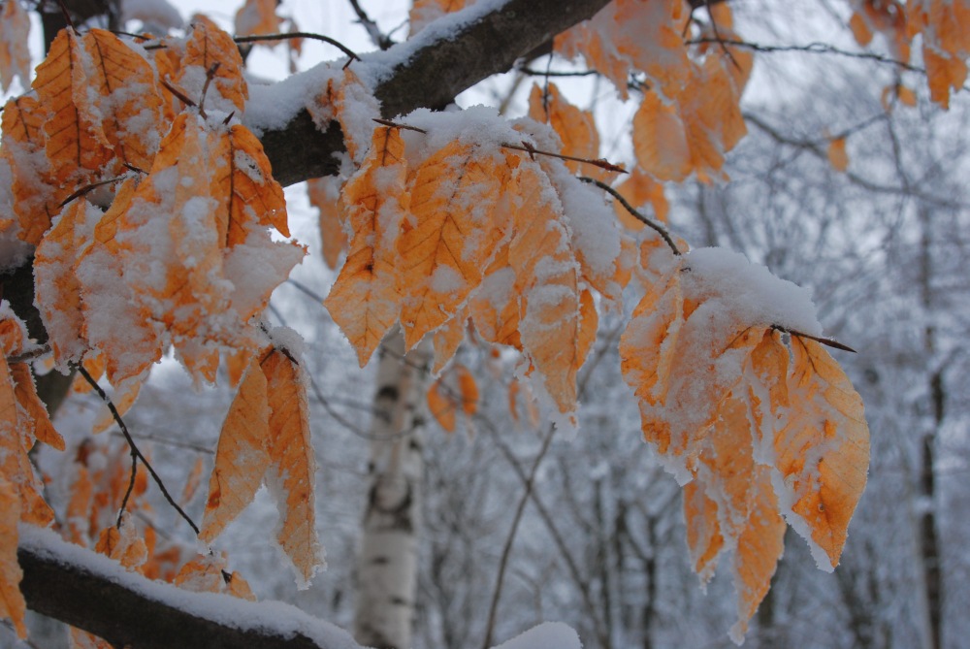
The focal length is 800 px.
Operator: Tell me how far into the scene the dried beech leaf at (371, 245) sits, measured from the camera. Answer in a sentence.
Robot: From the lens, the dried beech leaf at (371, 245) is about 247 millimetres away.
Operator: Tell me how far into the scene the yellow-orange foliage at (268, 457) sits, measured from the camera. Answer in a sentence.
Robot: From the lens, the yellow-orange foliage at (268, 457) is about 256 millimetres away.
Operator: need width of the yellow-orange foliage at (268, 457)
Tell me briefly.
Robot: For the yellow-orange foliage at (268, 457), the width is 31 millimetres.
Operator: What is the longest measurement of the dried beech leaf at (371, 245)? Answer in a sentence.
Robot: Tip to tip, the dried beech leaf at (371, 245) measures about 74 millimetres.
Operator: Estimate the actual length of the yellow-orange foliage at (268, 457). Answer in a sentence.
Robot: A ruler laid along the yellow-orange foliage at (268, 457) would read about 75 millimetres.
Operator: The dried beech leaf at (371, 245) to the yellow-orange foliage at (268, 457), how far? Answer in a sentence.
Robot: The direct distance between the dried beech leaf at (371, 245) and the yellow-orange foliage at (268, 457) works out to 76 millimetres.
